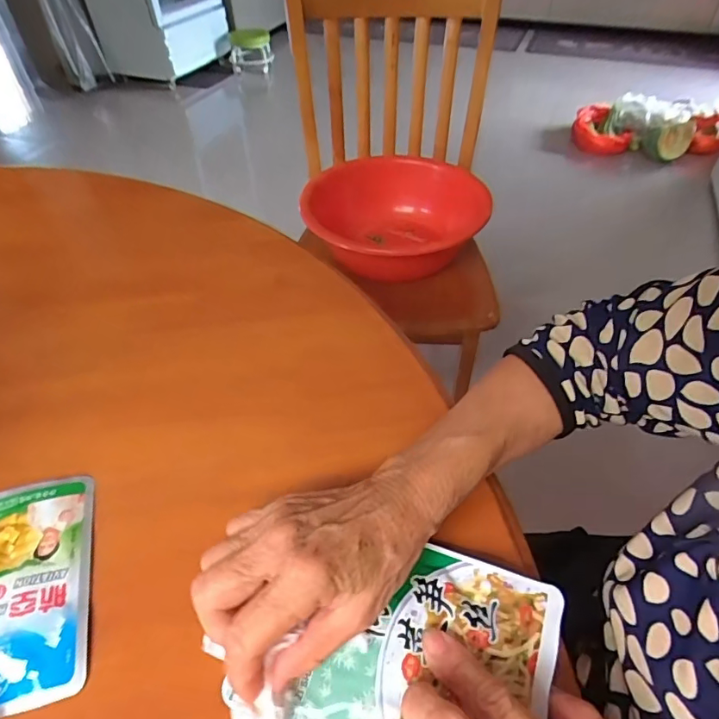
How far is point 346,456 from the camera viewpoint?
0.34m

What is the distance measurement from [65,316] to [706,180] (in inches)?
103.04

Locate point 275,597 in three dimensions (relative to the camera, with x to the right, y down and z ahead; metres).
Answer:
(-0.037, 0.105, 0.217)

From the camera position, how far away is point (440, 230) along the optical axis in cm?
108.4

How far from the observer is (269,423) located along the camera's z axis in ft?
1.18

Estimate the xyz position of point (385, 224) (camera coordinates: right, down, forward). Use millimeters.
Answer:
(57, -293, 1069)

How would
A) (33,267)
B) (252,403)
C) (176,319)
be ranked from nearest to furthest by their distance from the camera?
(252,403), (176,319), (33,267)

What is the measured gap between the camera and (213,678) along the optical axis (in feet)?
0.82

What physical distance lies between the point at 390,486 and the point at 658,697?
0.543 feet

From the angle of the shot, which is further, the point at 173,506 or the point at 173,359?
the point at 173,359

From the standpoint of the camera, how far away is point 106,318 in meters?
0.44

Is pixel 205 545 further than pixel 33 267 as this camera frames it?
No

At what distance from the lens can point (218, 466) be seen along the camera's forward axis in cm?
33.4

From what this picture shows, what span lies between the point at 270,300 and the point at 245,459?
0.17 metres

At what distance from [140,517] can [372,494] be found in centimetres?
15.6

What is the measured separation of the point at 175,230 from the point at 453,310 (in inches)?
21.26

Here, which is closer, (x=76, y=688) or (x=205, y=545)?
(x=76, y=688)

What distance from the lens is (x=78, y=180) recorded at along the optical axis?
1.940ft

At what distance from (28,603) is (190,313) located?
0.25m

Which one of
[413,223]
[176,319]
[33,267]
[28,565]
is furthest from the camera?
[413,223]

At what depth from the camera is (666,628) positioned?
0.24 meters

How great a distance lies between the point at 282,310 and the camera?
1.452 ft

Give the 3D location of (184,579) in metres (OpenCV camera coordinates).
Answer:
(-0.100, 0.127, 0.282)
